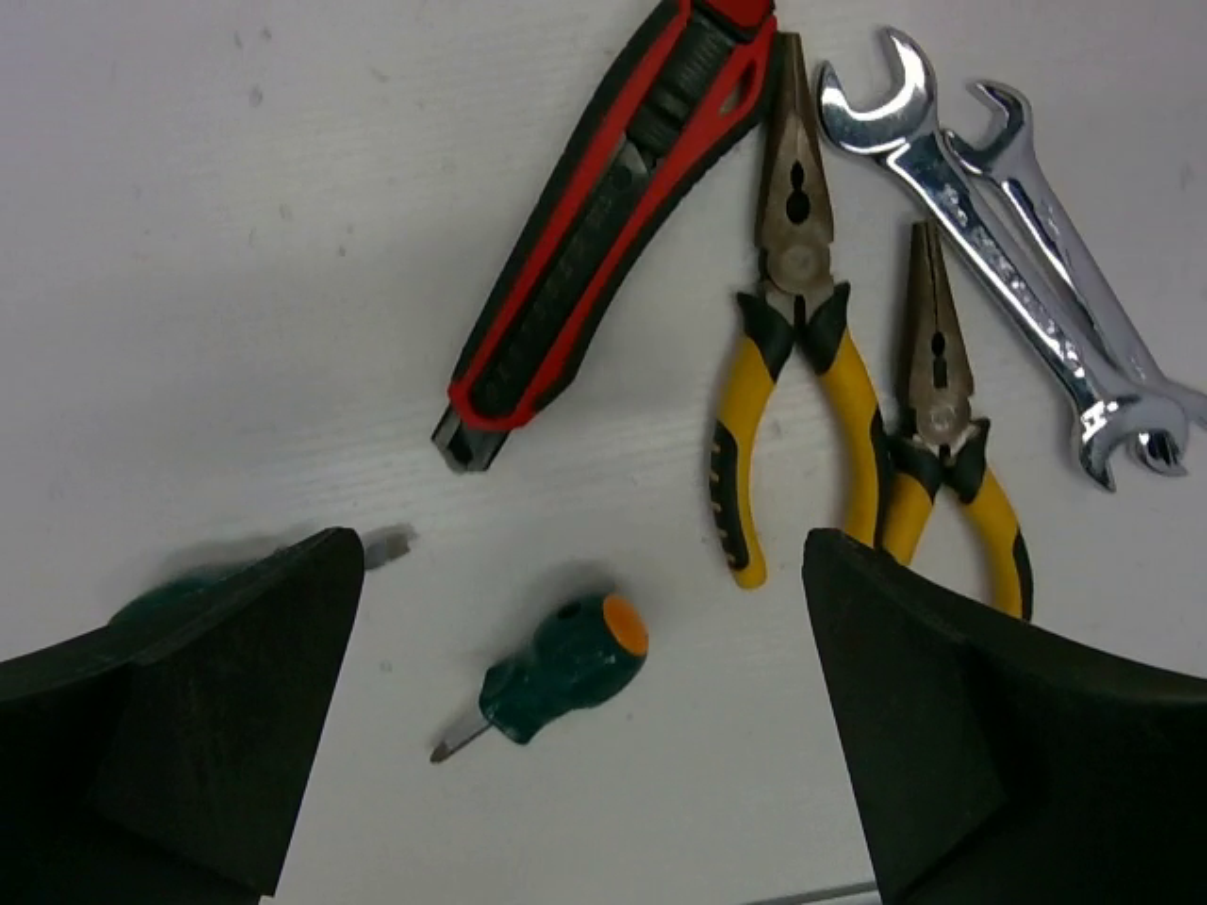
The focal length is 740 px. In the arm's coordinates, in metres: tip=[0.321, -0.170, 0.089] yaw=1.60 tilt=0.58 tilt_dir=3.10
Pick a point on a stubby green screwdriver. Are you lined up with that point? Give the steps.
Stubby green screwdriver: at (559, 675)
Spot straight below the gripper: (578, 429)
Error right in the picture ≈ -0.008 m
Error up in the picture ≈ -0.073 m
Picture right, in the arm's axes = (cos(yaw), sin(yaw)) = (cos(1.60), sin(1.60)) = (-0.029, 1.000)
Picture up, in the arm's axes = (-sin(yaw), cos(yaw)) = (-1.000, -0.029)
Move = error right × picture right + error up × picture up = -0.008 × (-0.029, 1.000) + (-0.073) × (-1.000, -0.029) = (0.073, -0.006) m
Target = tip + move = (0.321, -0.170) + (0.073, -0.006) = (0.394, -0.176) m
Distance to move = √(0.073² + (-0.006)²) = 0.073 m
Lined up (within 0.02 m)? 0.073 ≥ 0.02, so no
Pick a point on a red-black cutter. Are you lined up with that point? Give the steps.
Red-black cutter: at (604, 219)
Spot straight below the gripper: (578, 429)
Error right in the picture ≈ 0.009 m
Error up in the picture ≈ 0.063 m
Picture right, in the arm's axes = (cos(yaw), sin(yaw)) = (cos(1.60), sin(1.60)) = (-0.029, 1.000)
Picture up, in the arm's axes = (-sin(yaw), cos(yaw)) = (-1.000, -0.029)
Move = error right × picture right + error up × picture up = 0.009 × (-0.029, 1.000) + 0.063 × (-1.000, -0.029) = (-0.063, 0.007) m
Target = tip + move = (0.321, -0.170) + (-0.063, 0.007) = (0.258, -0.163) m
Distance to move = √((-0.063)² + 0.007²) = 0.063 m
Lined up (within 0.02 m)? 0.063 ≥ 0.02, so no
